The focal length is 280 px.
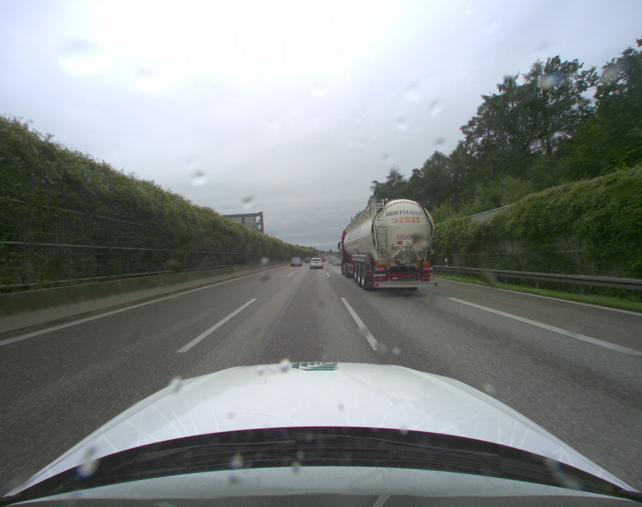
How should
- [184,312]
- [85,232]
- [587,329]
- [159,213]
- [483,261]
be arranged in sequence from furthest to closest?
[483,261], [159,213], [85,232], [184,312], [587,329]

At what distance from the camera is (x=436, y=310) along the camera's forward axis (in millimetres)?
8057

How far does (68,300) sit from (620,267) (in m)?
18.0

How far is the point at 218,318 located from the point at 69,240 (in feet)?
18.1

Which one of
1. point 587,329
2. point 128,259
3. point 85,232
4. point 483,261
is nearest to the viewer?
point 587,329

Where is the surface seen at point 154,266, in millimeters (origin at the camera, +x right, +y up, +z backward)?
(-7135, -539, -11755)

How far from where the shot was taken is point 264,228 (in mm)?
41837

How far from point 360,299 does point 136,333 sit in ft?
22.2

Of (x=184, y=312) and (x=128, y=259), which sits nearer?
(x=184, y=312)

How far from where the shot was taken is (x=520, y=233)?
15138mm

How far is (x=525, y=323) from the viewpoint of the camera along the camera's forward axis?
6418 mm

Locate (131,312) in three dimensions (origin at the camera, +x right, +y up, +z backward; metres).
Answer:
(-5.53, -1.69, -7.96)

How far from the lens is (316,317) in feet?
23.5

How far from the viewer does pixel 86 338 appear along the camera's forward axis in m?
5.31

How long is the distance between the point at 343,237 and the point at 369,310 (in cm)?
1700

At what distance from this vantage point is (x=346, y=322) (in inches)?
257

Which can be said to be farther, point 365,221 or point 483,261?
point 483,261

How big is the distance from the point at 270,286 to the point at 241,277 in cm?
834

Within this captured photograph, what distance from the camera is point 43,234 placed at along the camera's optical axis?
7.04 meters

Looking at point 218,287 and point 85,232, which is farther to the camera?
point 218,287

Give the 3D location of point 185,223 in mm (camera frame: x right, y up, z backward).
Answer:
(-7208, 1549, -14611)

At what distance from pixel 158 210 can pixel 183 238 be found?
10.7 feet

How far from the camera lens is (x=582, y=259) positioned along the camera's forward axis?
12335 millimetres
